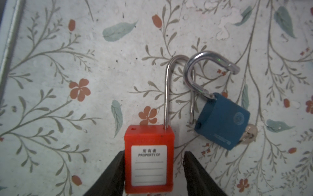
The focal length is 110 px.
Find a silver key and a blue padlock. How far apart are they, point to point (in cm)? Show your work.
Silver key: at (250, 134), depth ≈ 10.9 cm
Blue padlock: at (221, 120), depth ≈ 9.1 cm
Difference across the image ≈ 4.3 cm
Depth difference = 10.9 − 9.1 = 1.8 cm
Total distance = √(difference across the image² + depth difference²) = √(4.3² + 1.8²) = 4.7 cm
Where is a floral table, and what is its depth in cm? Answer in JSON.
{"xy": [67, 118], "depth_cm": 9.7}
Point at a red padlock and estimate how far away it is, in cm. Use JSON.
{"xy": [148, 162], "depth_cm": 8.2}
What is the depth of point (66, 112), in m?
0.096
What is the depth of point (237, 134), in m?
0.093
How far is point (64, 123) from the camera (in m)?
0.097
